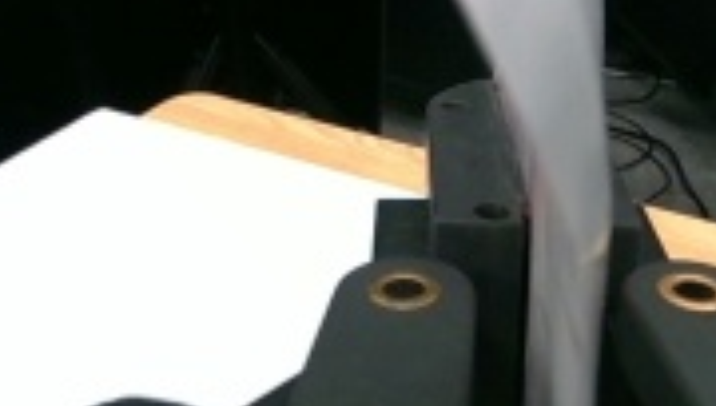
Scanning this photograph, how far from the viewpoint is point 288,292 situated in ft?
1.368

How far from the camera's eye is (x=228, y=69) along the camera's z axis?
151.3 cm

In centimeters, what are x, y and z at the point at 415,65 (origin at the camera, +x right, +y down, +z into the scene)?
(10.9, -25.7, 159.4)

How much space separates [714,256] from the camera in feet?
1.430

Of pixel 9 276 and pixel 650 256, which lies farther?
pixel 9 276

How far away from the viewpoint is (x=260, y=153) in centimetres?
52.2

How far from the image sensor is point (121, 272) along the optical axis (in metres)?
0.442

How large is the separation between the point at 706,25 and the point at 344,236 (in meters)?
1.362

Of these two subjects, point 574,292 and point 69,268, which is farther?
point 69,268

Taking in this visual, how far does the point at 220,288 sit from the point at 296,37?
1.197 m

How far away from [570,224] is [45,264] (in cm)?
41.6

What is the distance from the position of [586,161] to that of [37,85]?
130.2 centimetres

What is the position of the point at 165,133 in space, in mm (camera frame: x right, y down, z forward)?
(-120, -45, 553)

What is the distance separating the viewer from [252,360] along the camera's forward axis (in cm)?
38.4

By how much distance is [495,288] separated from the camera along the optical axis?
84 millimetres

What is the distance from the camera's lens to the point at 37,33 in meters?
1.247

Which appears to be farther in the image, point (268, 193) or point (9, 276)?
point (268, 193)

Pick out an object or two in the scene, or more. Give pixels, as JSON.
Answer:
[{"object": "packet", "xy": [519, 5]}]
